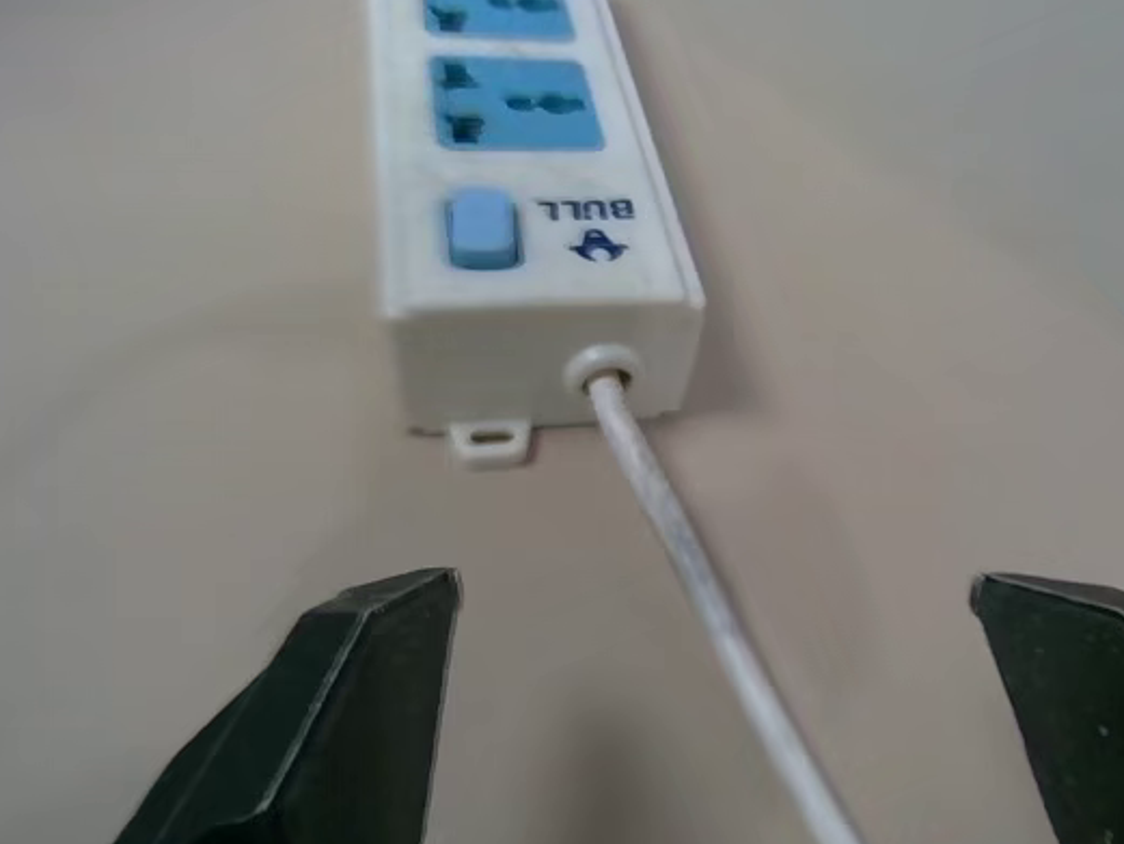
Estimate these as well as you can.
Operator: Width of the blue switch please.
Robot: 1.3 cm.
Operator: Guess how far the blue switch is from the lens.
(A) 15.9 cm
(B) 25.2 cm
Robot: A
